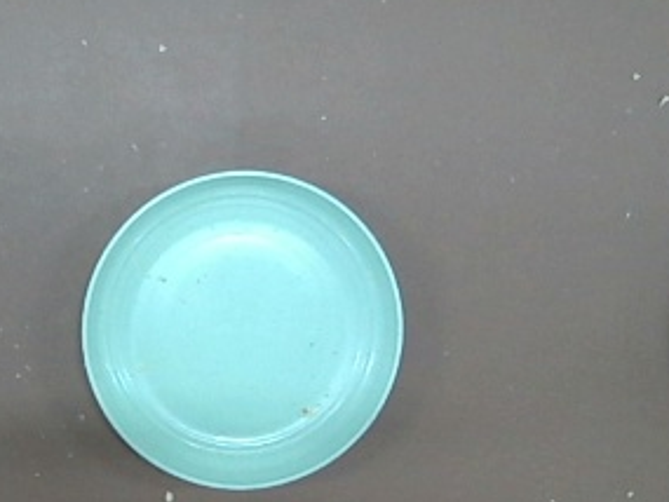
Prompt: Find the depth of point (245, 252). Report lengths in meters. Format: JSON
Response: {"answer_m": 0.57}

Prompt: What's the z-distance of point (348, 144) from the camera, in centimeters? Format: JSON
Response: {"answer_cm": 59}

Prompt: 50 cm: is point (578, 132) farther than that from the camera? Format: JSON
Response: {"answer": true}

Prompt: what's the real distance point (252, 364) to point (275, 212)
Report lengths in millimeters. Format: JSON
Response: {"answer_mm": 98}

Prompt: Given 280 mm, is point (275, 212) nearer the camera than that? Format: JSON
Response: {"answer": false}

